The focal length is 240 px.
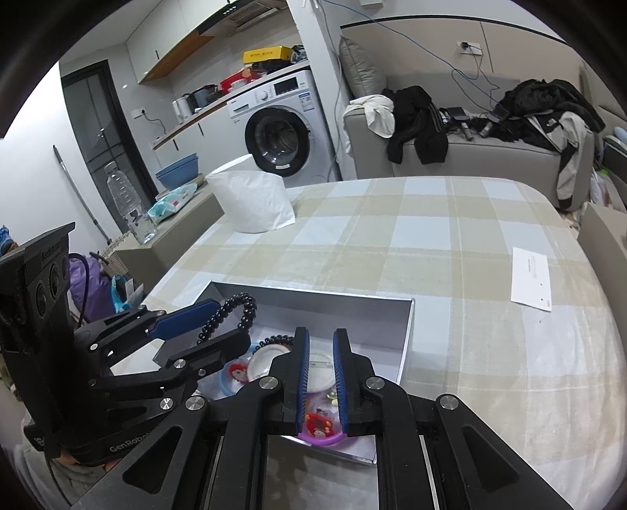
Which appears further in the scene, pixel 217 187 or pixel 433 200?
pixel 217 187

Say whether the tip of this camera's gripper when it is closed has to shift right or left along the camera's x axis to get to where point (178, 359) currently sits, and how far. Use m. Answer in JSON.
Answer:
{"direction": "left", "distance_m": 0.080}

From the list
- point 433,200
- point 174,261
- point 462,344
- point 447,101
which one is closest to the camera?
point 462,344

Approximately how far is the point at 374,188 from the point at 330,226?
136 millimetres

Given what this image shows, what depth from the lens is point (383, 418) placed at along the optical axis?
0.203 ft

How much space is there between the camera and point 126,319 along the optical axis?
0.141m

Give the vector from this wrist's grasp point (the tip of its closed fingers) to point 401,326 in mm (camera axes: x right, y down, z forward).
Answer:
(52, -1, 23)

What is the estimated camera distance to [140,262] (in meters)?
0.479

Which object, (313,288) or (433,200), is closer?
(313,288)

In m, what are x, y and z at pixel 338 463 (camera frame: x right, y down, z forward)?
(0.012, 0.127, 0.124)

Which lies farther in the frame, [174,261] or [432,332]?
[174,261]

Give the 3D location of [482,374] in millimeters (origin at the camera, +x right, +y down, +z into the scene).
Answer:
(121, 76, 139)

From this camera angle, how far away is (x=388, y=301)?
0.141 m

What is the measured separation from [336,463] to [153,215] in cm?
64.9

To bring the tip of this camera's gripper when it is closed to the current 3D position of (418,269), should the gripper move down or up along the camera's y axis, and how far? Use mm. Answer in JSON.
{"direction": "up", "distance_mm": 40}

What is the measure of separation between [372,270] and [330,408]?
0.152 m

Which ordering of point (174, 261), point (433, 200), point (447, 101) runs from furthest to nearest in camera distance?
point (447, 101) > point (174, 261) > point (433, 200)

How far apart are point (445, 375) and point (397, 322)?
6.0 centimetres

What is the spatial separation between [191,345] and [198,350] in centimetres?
8.1

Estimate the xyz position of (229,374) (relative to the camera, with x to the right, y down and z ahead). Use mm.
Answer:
(-79, 87, 183)

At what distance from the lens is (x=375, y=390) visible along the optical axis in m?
0.075

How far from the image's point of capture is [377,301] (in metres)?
0.145

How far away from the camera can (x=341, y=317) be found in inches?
6.66

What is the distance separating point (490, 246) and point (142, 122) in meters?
2.660

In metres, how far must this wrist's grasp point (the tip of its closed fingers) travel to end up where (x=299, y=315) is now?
0.060

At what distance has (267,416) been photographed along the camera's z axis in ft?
0.216

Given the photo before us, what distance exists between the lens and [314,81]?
3.330 feet
